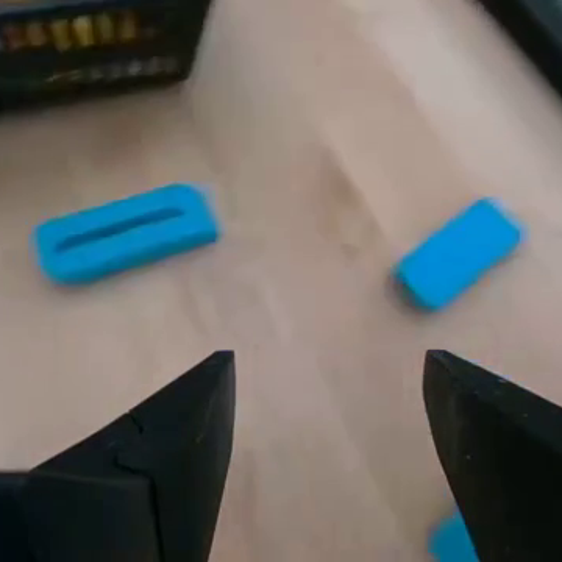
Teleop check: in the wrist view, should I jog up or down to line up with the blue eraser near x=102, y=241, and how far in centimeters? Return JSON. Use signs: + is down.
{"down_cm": -1.0}
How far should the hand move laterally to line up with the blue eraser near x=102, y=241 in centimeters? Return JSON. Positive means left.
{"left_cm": 7.0}
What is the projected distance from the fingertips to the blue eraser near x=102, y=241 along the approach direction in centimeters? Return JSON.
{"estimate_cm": 6.7}
